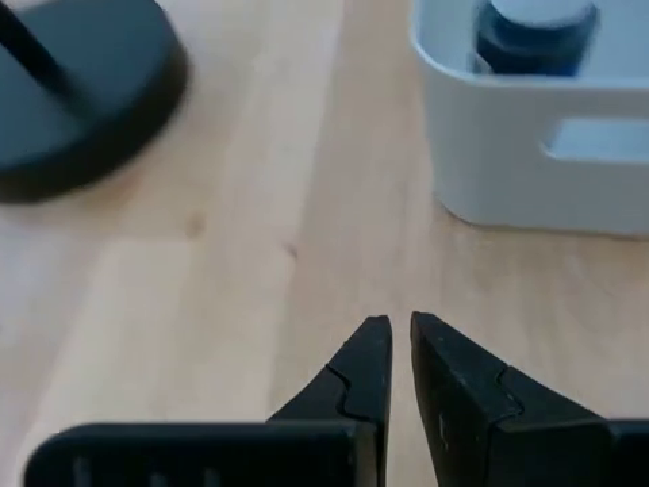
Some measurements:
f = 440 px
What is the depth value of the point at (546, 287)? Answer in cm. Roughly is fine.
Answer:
16 centimeters.
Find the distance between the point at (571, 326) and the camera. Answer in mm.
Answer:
154 millimeters.
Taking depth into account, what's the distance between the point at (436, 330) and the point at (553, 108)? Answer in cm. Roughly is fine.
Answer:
8 centimeters.
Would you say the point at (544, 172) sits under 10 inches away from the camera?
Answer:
Yes.
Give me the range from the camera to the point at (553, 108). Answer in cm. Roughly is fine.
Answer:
13 centimeters.
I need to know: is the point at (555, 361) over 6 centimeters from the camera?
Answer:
Yes.
